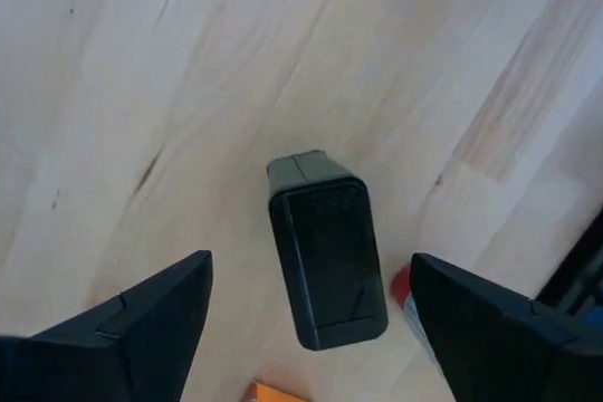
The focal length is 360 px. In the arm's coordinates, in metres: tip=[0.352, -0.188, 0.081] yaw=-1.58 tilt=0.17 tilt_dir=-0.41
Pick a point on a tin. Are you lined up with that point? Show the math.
Tin: at (327, 262)
Where the gripper would land: (308, 262)
Error right in the image ≈ 0.006 m
Error up in the image ≈ -0.001 m
Image right, in the arm's axes = (cos(yaw), sin(yaw)) = (cos(-1.58), sin(-1.58)) = (-0.009, -1.000)
Image up, in the arm's axes = (-sin(yaw), cos(yaw)) = (1.000, -0.009)
Move = error right · image right + error up · image up = 0.006 · (-0.009, -1.000) + (-0.001) · (1.000, -0.009) = (-0.001, -0.006) m
New position = tip + move = (0.352, -0.188) + (-0.001, -0.006) = (0.351, -0.194) m
Length of the move = √((-0.001)² + (-0.006)²) = 0.006 m
Lined up (within 0.02 m)? 0.006 < 0.02, so yes
